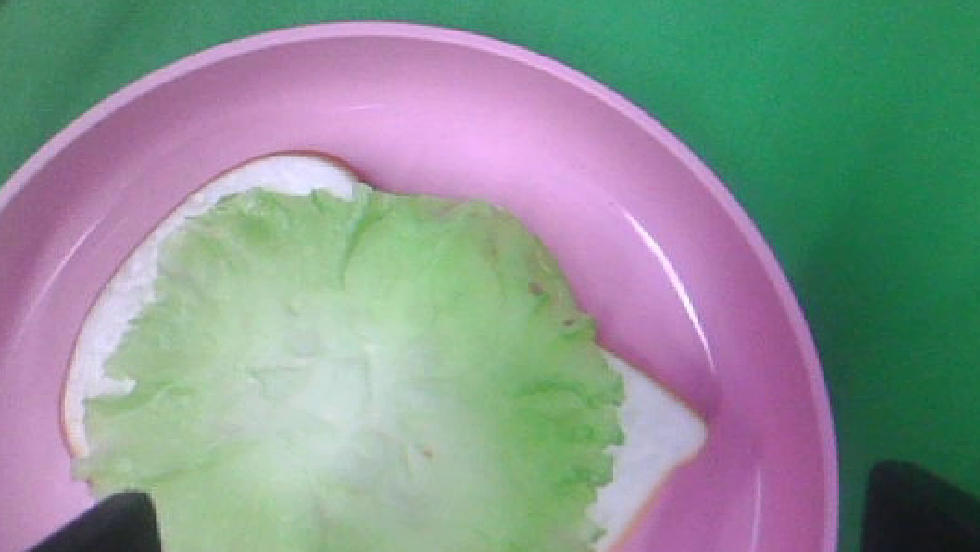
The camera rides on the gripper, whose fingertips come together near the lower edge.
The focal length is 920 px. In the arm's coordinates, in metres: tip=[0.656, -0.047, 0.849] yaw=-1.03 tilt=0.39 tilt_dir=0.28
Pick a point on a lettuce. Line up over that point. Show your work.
Lettuce: at (358, 447)
Where the gripper would land: (446, 443)
Offset right in the picture: about -0.020 m
Offset up in the picture: about -0.001 m
Picture right, in the arm's axes = (cos(yaw), sin(yaw)) = (cos(-1.03), sin(-1.03)) = (0.515, -0.857)
Picture up, in the arm's axes = (-sin(yaw), cos(yaw)) = (0.857, 0.515)
Move = offset right * picture right + offset up * picture up = -0.020 * (0.515, -0.857) + (-0.001) * (0.857, 0.515) = (-0.011, 0.017) m
Target = tip + move = (0.656, -0.047) + (-0.011, 0.017) = (0.645, -0.030) m
Distance to move = sqrt((-0.011)^2 + 0.017^2) = 0.02025 m
Lined up to begin with (within 0.02 m)? 0.02025 >= 0.02, so no
